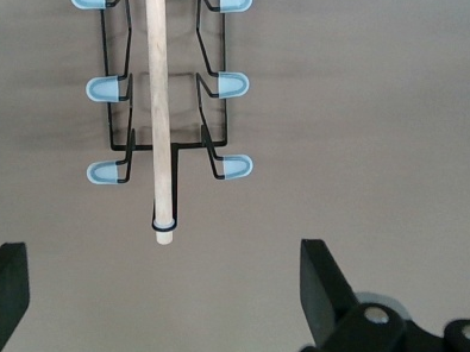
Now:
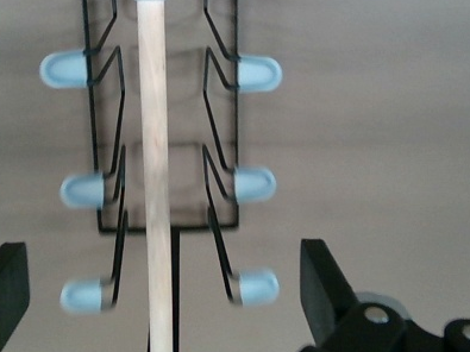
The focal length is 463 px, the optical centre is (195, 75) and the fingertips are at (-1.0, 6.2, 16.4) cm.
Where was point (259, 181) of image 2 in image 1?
[237, 82]
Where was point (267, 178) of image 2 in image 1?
[243, 81]
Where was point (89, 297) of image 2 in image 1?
[109, 172]
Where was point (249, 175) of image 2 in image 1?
[229, 77]
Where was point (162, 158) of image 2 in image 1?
[163, 59]
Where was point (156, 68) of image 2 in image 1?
out of view
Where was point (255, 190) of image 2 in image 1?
[234, 89]
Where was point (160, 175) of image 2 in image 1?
[161, 72]
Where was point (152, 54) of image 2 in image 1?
out of view
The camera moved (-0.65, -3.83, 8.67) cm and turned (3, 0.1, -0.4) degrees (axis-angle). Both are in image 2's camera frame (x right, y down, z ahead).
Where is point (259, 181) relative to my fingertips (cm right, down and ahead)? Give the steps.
Same point in image 1: (237, 82)
Lens distortion: small
Corrected for the turn = (237, 82) rotated by (-3, -0.1, 0.4) degrees = (236, 107)
Disparity in y = 107 − 181 = -74 px
Pixels from centre = 107 − 75 = 32 px
Depth = (focal length × move down − pixels from centre × move ahead) ÷ disparity = (463 × (-3.83) − 32 × 8.67) ÷ (-74) = (-1773.29 − 277.44) ÷ (-74) = -2050.73 ÷ (-74) = 27.7 cm
Right of the camera = (x − centre x) × depth ÷ focal length = (259 − 195) × 27.7 ÷ 463 = 3.8 cm
Down from the camera = (y − centre y) × depth ÷ focal length = (181 − 75) × 27.7 ÷ 463 = 6.3 cm
Offset = (right, down, depth) − fingertips = (3.8, 6.3, 27.7) − (-1.0, 6.2, 16.4) = (4.8, 0.1, 11.3) cm
Between the fingers? no
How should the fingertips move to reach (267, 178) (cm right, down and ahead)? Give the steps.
Same point in image 1: (243, 81)
Lens distortion: small
Corrected for the turn = (243, 81) rotated by (-3, -0.1, 0.4) degrees = (242, 106)
Disparity in y = 106 − 178 = -72 px
Pixels from centre = 106 − 75 = 31 px
Depth = (focal length × move down − pixels from centre × move ahead) ÷ disparity = (463 × (-3.83) − 31 × 8.67) ÷ (-72) = (-1773.29 − 268.77) ÷ (-72) = -2042.06 ÷ (-72) = 28.4 cm
Right of the camera = (x − centre x) × depth ÷ focal length = (267 − 195) × 28.4 ÷ 463 = 4.4 cm
Down from the camera = (y − centre y) × depth ÷ focal length = (178 − 75) × 28.4 ÷ 463 = 6.3 cm
Offset = (right, down, depth) − fingertips = (4.4, 6.3, 28.4) − (-1.0, 6.2, 16.4) = (5.4, 0.1, 12.0) cm
Between the fingers? no
